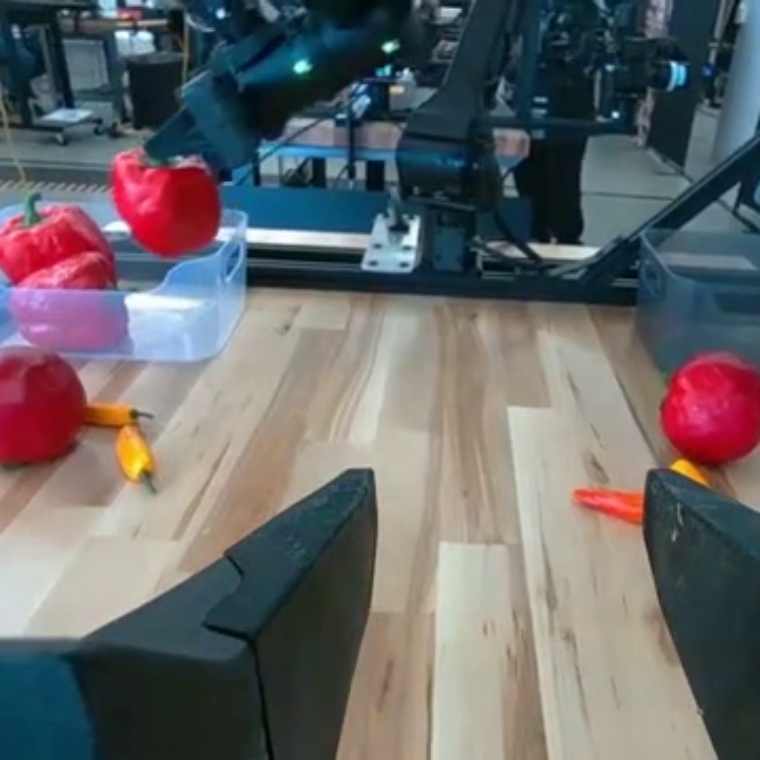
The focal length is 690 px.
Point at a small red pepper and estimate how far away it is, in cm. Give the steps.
Location: (167, 201)
Endpoints: (115, 203), (220, 203)
Span in the image = 220 - 115 = 105 px
Actual span ≈ 7.1 cm
Distance = focal length × actual span / span in the image = 690 × 7.1 / 105 = 46.7 cm
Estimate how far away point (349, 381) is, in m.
0.504
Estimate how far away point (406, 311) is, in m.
0.623
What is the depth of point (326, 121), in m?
1.593
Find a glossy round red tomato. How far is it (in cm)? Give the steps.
Location: (17, 393)
Endpoints: (16, 349), (16, 463)
Span in the image = 463 - 349 = 114 px
Actual span ≈ 6.4 cm
Distance = focal length × actual span / span in the image = 690 × 6.4 / 114 = 38.7 cm
